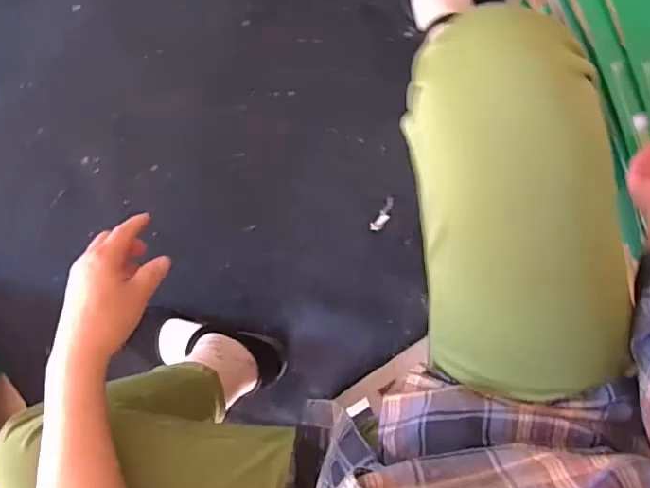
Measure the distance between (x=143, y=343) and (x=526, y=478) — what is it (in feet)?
1.963

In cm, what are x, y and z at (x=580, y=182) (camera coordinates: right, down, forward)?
(15.1, -3.8, 32.1)

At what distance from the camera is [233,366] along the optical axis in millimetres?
681

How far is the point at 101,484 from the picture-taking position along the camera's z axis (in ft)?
1.181

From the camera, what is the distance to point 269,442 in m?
0.491

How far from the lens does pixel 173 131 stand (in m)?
0.771

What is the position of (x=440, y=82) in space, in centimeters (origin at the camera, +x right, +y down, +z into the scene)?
(6.6, -9.4, 32.4)

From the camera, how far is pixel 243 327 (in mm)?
775

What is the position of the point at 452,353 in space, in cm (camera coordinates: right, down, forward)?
(9.7, 8.4, 43.2)

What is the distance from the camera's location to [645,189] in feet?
1.754

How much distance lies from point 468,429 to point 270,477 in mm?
187

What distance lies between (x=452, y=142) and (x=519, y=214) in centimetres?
6.0

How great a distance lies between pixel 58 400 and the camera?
38.2cm

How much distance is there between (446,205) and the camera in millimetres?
358

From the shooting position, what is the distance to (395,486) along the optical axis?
310 millimetres
